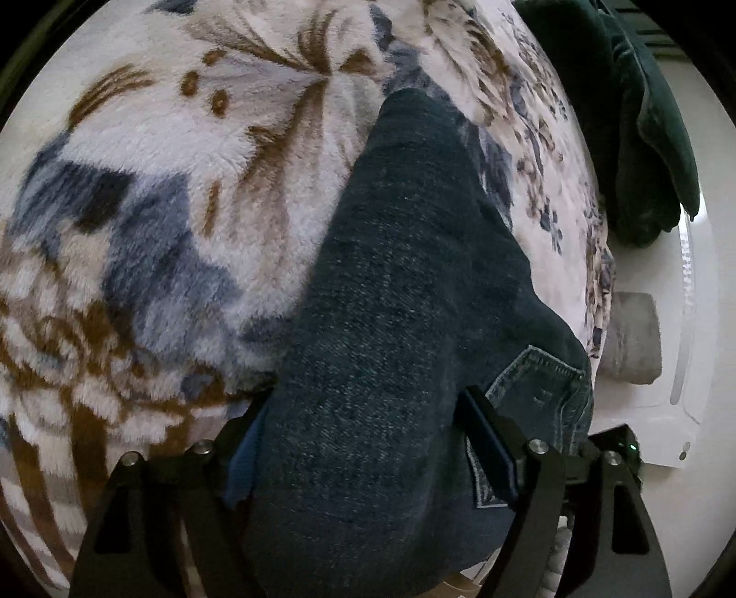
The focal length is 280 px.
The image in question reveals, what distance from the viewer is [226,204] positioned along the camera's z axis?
0.077m

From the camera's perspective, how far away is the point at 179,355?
0.075 m

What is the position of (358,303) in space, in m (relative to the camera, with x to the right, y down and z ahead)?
(-0.003, -0.002, 0.083)

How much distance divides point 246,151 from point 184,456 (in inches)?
3.84

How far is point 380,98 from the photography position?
3.75 inches

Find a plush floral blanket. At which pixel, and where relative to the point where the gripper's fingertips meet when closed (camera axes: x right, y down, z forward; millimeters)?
(193, 175), offset (-53, -76, -64)

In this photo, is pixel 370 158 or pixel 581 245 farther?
pixel 581 245

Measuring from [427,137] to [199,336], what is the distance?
0.112 meters

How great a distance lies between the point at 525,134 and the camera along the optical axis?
0.187m

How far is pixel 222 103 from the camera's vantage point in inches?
2.43

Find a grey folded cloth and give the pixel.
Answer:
(635, 336)

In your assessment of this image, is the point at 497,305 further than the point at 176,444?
Yes

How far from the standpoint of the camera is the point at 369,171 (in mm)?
95

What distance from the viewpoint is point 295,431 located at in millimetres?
73

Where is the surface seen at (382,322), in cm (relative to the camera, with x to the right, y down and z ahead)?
(0.3, 0.3, 8.3)

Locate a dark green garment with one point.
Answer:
(644, 129)

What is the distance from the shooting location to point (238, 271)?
0.274ft

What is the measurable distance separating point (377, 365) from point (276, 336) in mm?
38

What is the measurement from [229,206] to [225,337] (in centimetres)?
4.3
